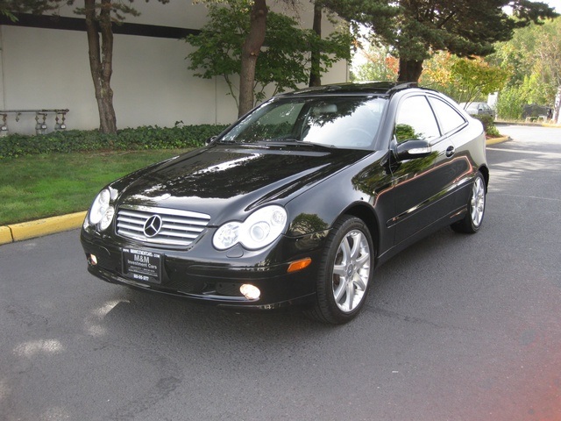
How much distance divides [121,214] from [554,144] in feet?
59.1

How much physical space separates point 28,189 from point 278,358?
584cm

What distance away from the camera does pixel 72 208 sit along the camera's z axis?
692 centimetres

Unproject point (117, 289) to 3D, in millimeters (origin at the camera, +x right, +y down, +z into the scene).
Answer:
(-1312, 637, 4512)

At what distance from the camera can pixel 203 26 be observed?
1584 centimetres

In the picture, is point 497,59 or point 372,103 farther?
point 497,59

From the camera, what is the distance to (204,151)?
484 cm

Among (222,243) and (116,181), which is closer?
(222,243)

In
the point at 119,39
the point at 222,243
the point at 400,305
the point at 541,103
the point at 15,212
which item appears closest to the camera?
the point at 222,243

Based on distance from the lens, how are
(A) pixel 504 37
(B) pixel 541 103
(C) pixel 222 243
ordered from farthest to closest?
1. (B) pixel 541 103
2. (A) pixel 504 37
3. (C) pixel 222 243

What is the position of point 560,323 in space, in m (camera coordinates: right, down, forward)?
(1.94, 0.78, 3.89)

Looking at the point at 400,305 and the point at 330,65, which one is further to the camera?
the point at 330,65

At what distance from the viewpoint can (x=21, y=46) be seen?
42.7 ft

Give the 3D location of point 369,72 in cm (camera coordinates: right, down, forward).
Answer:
(781, -1213, 4938)

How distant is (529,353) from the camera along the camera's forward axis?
11.3 ft

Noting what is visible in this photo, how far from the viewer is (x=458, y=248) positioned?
5621 mm

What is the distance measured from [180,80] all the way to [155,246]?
13.6 m

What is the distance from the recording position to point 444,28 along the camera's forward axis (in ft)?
58.2

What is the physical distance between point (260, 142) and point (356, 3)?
7654 mm

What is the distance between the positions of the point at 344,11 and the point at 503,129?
19.3 meters

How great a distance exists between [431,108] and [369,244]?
1.95 m

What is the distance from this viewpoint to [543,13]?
1712 centimetres

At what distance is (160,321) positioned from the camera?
391 cm
